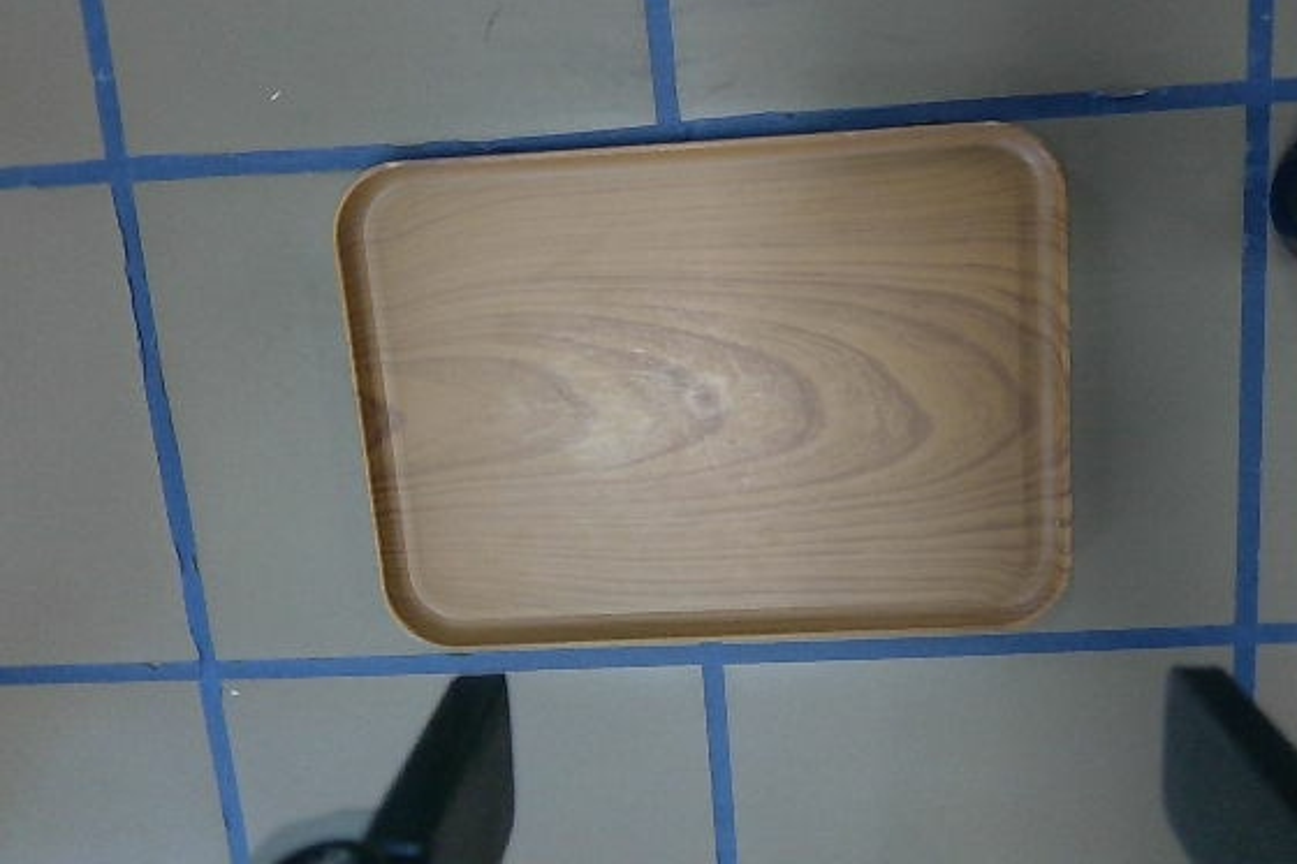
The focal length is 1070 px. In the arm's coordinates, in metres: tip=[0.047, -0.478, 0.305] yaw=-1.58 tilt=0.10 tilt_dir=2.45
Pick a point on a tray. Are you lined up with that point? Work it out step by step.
Tray: pixel (698, 390)
Going straight down, the gripper lands at: (821, 314)
Gap right in the picture ≈ -0.054 m
Gap up in the picture ≈ -0.034 m
Picture right, in the arm's axes = (cos(yaw), sin(yaw)) = (cos(-1.58), sin(-1.58)) = (-0.009, -1.000)
Picture up, in the arm's axes = (-sin(yaw), cos(yaw)) = (1.000, -0.009)
Move = gap right * picture right + gap up * picture up = -0.054 * (-0.009, -1.000) + (-0.034) * (1.000, -0.009) = (-0.034, 0.054) m
Goal = tip + move = (0.047, -0.478) + (-0.034, 0.054) = (0.013, -0.424) m
Length of the move = sqrt((-0.034)^2 + 0.054^2) = 0.064 m
Lined up (within 0.02 m)? 0.064 >= 0.02, so no
